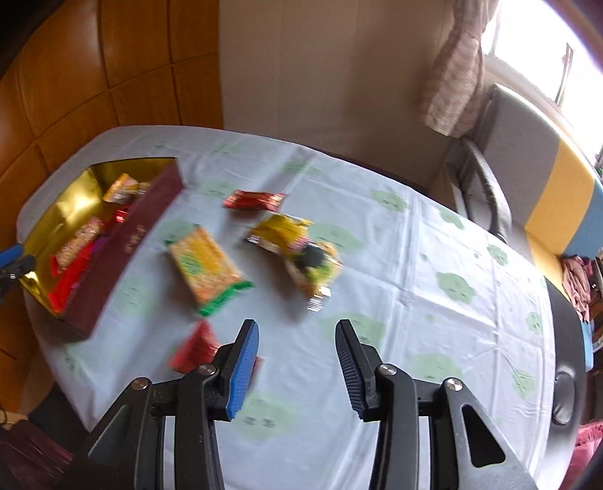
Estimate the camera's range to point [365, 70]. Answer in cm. approx. 79.9 cm
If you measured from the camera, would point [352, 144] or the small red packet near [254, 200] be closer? the small red packet near [254, 200]
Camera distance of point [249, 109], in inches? approx. 48.4 in
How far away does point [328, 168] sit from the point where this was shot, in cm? approx. 36.9 cm
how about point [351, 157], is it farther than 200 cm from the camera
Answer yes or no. no
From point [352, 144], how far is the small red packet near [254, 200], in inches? approx. 44.0 in
